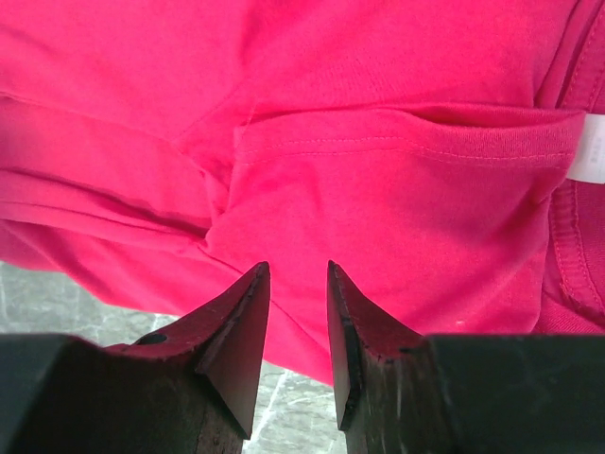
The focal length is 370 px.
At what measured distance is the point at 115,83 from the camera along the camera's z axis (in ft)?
0.668

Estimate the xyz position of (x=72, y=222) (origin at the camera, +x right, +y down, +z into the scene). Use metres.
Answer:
(-0.158, -0.002, 0.244)

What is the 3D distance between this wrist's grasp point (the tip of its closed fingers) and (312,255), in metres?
0.055

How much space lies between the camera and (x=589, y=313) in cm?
16.8

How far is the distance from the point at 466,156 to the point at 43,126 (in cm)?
25.4

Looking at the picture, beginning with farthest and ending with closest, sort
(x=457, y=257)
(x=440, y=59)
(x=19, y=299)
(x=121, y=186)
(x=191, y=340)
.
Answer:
(x=19, y=299) → (x=121, y=186) → (x=457, y=257) → (x=440, y=59) → (x=191, y=340)

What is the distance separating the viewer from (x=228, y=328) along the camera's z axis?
0.268 feet

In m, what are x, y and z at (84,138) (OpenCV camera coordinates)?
(-0.141, -0.054, 0.230)

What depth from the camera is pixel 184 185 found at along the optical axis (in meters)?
0.220

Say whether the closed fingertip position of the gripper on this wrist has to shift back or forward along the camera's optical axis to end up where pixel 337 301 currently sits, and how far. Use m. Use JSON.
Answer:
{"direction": "back", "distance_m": 0.047}

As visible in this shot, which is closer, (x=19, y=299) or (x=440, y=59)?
(x=440, y=59)

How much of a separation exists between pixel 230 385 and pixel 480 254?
139 mm

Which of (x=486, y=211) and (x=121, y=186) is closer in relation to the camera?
(x=486, y=211)

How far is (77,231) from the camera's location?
24.5 centimetres

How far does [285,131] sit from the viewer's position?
0.182m

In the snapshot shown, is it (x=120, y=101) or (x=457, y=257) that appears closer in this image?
(x=457, y=257)

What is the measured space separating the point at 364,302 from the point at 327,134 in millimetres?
101

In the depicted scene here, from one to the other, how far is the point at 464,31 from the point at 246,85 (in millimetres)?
99

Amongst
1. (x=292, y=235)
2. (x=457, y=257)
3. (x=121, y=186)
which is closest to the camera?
(x=457, y=257)

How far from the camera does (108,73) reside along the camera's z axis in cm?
20.3

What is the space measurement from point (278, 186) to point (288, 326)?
85 mm

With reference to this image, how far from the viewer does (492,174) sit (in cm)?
15.5

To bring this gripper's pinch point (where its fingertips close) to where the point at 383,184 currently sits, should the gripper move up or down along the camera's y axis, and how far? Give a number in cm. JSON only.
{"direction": "up", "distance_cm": 3.8}

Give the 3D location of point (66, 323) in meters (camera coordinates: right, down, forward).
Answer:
(-0.209, 0.085, 0.316)

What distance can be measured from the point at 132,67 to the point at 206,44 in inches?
1.90

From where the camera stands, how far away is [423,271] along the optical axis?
0.190m

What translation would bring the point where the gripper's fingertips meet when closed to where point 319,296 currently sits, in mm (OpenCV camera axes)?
(10, 22, 61)
